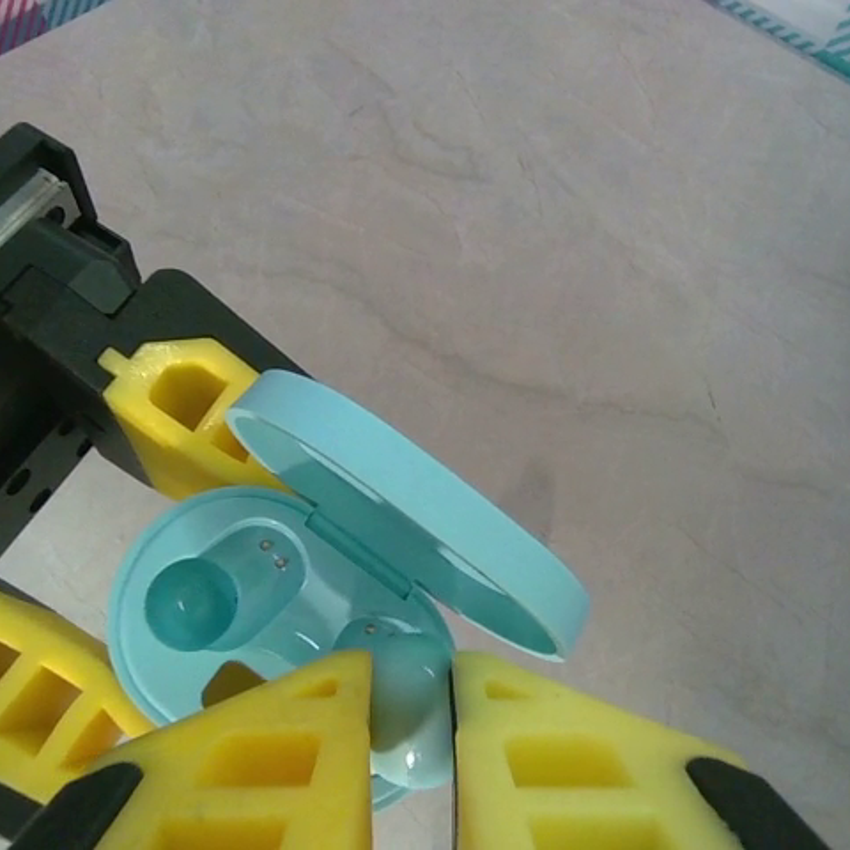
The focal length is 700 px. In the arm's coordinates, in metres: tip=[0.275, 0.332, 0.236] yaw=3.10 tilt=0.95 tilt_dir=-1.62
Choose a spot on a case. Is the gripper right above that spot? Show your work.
Case: pixel (199, 567)
Spot straight below the gripper: (411, 689)
Gap right in the image ≈ -0.033 m
Gap up in the image ≈ 0.020 m
Image right, in the arm's axes = (cos(yaw), sin(yaw)) = (cos(3.10), sin(3.10)) = (-0.999, 0.042)
Image up, in the arm's axes = (-sin(yaw), cos(yaw)) = (-0.042, -0.999)
Move = gap right * image right + gap up * image up = -0.033 * (-0.999, 0.042) + 0.020 * (-0.042, -0.999) = (0.032, -0.021) m
Target = tip + move = (0.275, 0.332) + (0.032, -0.021) = (0.307, 0.311) m
Distance to move = sqrt(0.032^2 + (-0.021)^2) = 0.038 m
Lined up (within 0.02 m)? 0.038 >= 0.02, so no
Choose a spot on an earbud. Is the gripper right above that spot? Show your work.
Earbud: pixel (413, 718)
Spot straight below the gripper: (411, 689)
Gap right in the image ≈ 0.000 m
Gap up in the image ≈ -0.004 m
Image right, in the arm's axes = (cos(yaw), sin(yaw)) = (cos(3.10), sin(3.10)) = (-0.999, 0.042)
Image up, in the arm's axes = (-sin(yaw), cos(yaw)) = (-0.042, -0.999)
Move = gap right * image right + gap up * image up = 0.000 * (-0.999, 0.042) + (-0.004) * (-0.042, -0.999) = (0.000, 0.004) m
Target = tip + move = (0.275, 0.332) + (0.000, 0.004) = (0.275, 0.336) m
Distance to move = sqrt(0.000^2 + 0.004^2) = 0.004 m
Lined up (within 0.02 m)? 0.004 < 0.02, so yes
